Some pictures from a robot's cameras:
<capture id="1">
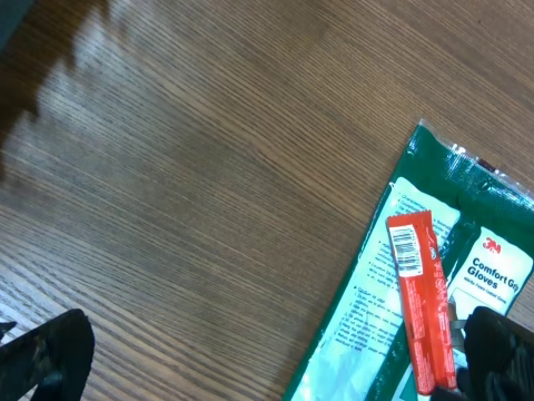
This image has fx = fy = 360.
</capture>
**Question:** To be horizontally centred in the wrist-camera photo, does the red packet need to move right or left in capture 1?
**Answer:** Left.

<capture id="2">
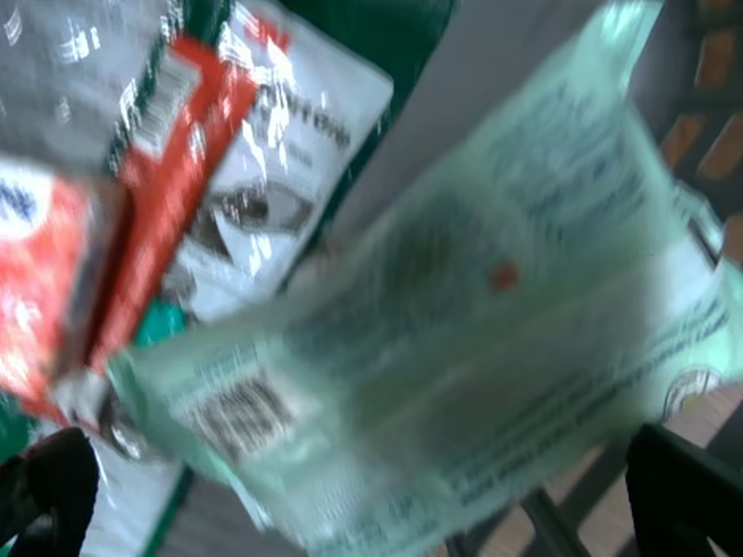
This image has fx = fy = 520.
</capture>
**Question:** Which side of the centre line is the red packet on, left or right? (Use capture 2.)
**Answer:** Left.

